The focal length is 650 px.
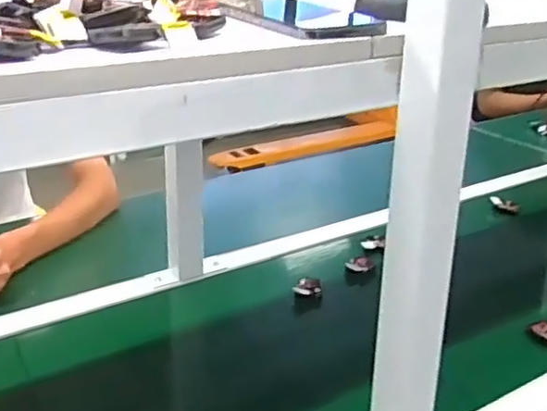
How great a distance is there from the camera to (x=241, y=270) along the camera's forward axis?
0.94 meters

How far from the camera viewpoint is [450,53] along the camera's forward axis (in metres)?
0.45

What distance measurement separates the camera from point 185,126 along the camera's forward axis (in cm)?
40.4

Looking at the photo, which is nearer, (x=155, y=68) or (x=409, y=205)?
(x=155, y=68)

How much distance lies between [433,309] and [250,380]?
1.628 ft

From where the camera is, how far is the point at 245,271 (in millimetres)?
937

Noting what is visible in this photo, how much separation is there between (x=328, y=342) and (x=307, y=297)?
0.07 metres

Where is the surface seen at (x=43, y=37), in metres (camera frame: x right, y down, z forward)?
(-0.135, -0.098, 0.372)

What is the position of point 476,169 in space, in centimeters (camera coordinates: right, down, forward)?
(53.3, -9.5, 172.2)

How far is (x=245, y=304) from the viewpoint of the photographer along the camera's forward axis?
95.0 centimetres

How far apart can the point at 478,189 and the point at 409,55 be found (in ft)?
3.91

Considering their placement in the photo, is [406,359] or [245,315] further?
[245,315]

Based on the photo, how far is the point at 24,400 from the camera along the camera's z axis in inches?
47.37

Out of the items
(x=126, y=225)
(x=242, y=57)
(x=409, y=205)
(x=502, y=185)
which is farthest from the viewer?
(x=502, y=185)

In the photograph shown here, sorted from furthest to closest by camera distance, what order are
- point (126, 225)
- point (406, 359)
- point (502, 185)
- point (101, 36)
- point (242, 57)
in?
point (502, 185) → point (126, 225) → point (406, 359) → point (242, 57) → point (101, 36)

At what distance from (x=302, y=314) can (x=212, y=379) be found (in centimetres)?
18.5

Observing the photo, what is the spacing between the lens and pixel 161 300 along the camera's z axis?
97.5 cm

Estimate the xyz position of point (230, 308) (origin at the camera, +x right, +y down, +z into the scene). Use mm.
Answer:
(-62, 148, 960)

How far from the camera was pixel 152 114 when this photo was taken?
39.9 centimetres

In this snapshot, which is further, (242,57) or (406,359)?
(406,359)

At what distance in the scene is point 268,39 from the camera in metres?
0.45

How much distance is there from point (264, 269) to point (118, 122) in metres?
0.56

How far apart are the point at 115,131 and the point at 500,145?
1.38 metres
